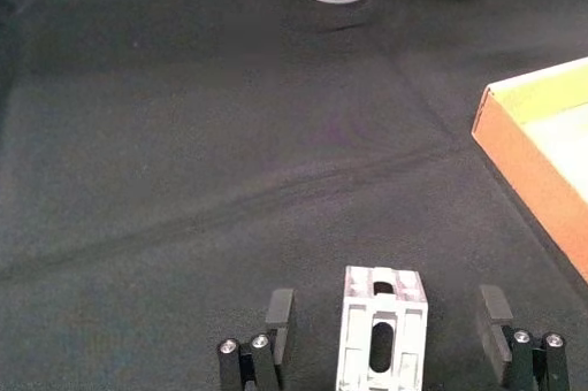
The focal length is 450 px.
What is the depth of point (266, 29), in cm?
34.2
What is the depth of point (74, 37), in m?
0.321
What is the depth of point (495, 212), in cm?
24.6
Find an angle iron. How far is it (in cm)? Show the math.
Pixel: (382, 350)
Opposite edges: (340, 328), (425, 335)
Apparent size = √((425 - 340)² + (335 - 328)²) = 85 px
Real size ≈ 3.4 cm
Depth = focal length · real size / apparent size = 450 · 3.4 / 85 = 18.0 cm
